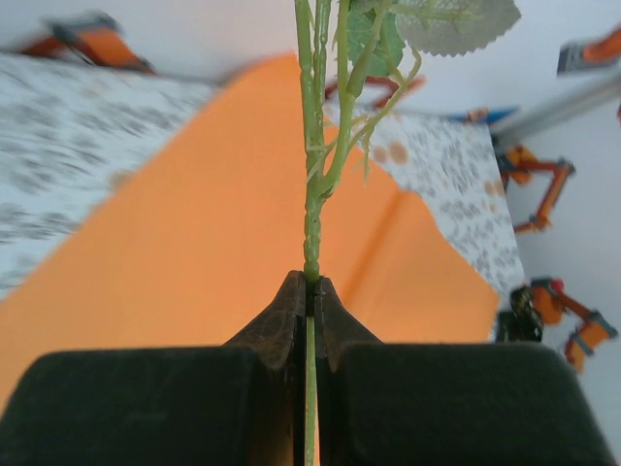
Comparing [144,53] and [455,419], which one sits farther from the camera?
[144,53]

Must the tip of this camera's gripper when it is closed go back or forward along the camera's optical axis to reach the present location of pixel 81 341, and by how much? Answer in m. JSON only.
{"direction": "forward", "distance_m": 0.191}

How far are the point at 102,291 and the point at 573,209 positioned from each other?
30.28 inches

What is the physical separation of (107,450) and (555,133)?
86.7cm

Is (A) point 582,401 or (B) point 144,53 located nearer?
(A) point 582,401

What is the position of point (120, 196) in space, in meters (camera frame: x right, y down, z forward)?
(-0.189, -0.038, 0.384)

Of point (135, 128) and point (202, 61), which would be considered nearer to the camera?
point (135, 128)

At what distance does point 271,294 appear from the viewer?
1.447ft

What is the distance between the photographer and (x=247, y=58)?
1.459 feet

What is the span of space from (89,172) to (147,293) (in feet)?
0.44

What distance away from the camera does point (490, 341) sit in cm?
61.3

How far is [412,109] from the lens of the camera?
63.7cm

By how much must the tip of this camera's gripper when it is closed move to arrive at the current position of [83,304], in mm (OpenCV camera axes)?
(-207, 46, 198)

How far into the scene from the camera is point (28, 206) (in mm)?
343

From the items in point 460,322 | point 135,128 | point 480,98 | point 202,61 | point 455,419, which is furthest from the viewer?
point 480,98

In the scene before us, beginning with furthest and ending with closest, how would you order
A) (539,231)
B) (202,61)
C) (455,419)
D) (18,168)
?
(539,231)
(202,61)
(18,168)
(455,419)

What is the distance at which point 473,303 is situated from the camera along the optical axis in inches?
24.12

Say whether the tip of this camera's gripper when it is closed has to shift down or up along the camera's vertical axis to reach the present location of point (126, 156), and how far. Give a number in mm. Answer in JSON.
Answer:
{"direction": "up", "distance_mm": 99}

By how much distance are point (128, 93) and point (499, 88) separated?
555mm

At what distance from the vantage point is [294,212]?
481mm

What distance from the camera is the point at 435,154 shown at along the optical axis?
2.121 ft

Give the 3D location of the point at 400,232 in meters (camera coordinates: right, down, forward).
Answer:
(0.138, -0.002, 0.563)

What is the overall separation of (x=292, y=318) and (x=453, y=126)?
2.263ft

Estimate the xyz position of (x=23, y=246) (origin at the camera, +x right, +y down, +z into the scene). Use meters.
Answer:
(-0.252, 0.011, 0.334)

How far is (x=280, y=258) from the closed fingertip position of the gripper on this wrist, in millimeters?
311

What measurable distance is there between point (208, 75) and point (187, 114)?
0.06 m

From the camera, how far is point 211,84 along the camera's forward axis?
46.4cm
